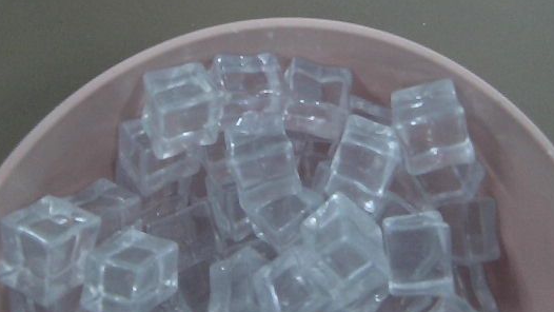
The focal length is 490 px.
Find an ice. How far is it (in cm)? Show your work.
Pixel: (430, 121)
Edges: (398, 135), (465, 118)
Size in the image = √((465 − 398)² + (135 − 118)²) = 69 px
Actual size ≈ 2.4 cm
Distance from the camera = focal length × actual size ÷ size in the image = 490 × 2.4 ÷ 69 = 17.0 cm
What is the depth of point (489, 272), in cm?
19.7
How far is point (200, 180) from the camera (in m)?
0.185
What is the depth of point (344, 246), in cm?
16.9
